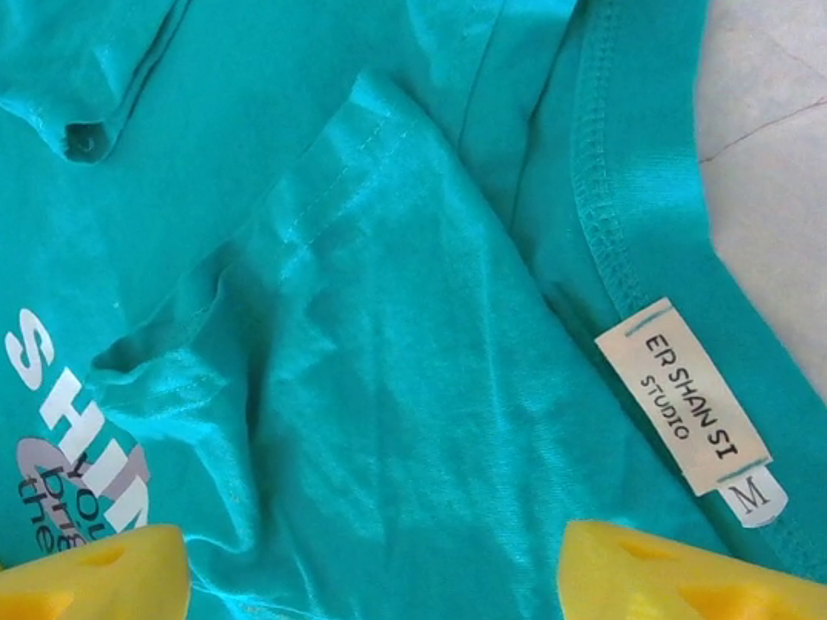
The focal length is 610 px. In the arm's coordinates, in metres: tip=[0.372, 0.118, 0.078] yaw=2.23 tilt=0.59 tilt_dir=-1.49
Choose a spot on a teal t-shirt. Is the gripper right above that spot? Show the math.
Teal t-shirt: at (262, 246)
Where the gripper would land: (491, 439)
Offset right in the picture ≈ -0.067 m
Offset up in the picture ≈ 0.046 m
Picture right, in the arm's axes = (cos(yaw), sin(yaw)) = (cos(2.23), sin(2.23)) = (-0.612, 0.790)
Picture up, in the arm's axes = (-sin(yaw), cos(yaw)) = (-0.790, -0.612)
Move = offset right * picture right + offset up * picture up = -0.067 * (-0.612, 0.790) + 0.046 * (-0.790, -0.612) = (0.005, -0.081) m
Target = tip + move = (0.372, 0.118) + (0.005, -0.081) = (0.377, 0.037) m
Distance to move = sqrt(0.005^2 + (-0.081)^2) = 0.081 m
Lined up (within 0.02 m)? 0.081 >= 0.02, so no
